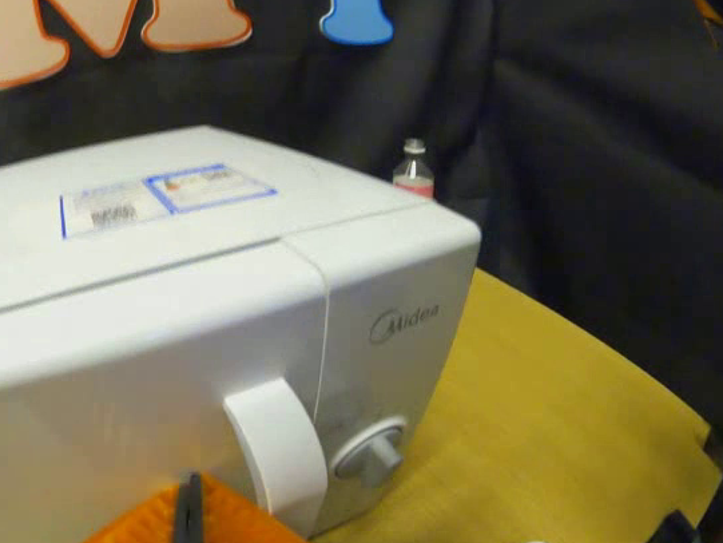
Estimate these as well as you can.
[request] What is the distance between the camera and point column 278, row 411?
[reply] 10.5 cm
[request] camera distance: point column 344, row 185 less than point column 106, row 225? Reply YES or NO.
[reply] NO
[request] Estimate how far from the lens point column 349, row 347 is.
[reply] 12.2 cm
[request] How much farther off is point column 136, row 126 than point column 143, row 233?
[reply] 31.5 cm
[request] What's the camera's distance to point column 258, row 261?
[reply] 10.5 cm
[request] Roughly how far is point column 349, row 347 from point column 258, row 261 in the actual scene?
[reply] 4.0 cm
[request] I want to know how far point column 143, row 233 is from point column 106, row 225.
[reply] 1.6 cm
